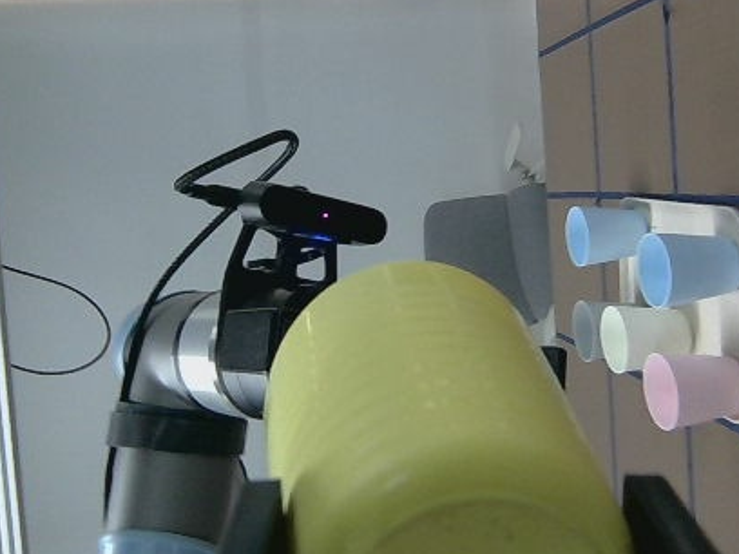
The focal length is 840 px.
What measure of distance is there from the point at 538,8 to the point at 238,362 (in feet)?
3.726

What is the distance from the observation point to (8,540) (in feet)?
4.583

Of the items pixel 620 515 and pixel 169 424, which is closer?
pixel 620 515

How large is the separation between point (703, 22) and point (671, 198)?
0.691ft

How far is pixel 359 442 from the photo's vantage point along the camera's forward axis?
0.461 feet

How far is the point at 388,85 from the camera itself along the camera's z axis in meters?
2.440

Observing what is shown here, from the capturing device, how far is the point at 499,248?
7.707ft

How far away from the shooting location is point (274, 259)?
1.515 ft

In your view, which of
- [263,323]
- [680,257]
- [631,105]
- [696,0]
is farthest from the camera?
[631,105]

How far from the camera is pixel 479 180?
98.15 inches

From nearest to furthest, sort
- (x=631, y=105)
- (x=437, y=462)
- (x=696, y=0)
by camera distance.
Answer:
(x=437, y=462)
(x=696, y=0)
(x=631, y=105)

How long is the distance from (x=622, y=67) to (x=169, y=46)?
5.376ft

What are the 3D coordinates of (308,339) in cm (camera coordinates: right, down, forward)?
(-1.3, 1.4, 18.5)

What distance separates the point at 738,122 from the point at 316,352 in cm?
75.7

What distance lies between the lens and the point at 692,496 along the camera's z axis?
996mm

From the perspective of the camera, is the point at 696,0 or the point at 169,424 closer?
the point at 169,424

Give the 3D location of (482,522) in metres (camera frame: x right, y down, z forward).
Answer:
(0.017, 0.036, 0.127)

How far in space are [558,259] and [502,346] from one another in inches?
49.76

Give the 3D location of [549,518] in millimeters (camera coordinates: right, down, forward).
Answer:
(27, 36, 128)

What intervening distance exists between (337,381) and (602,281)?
43.49 inches

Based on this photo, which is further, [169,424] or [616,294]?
[616,294]

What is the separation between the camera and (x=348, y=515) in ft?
0.428

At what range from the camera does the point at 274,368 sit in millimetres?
199
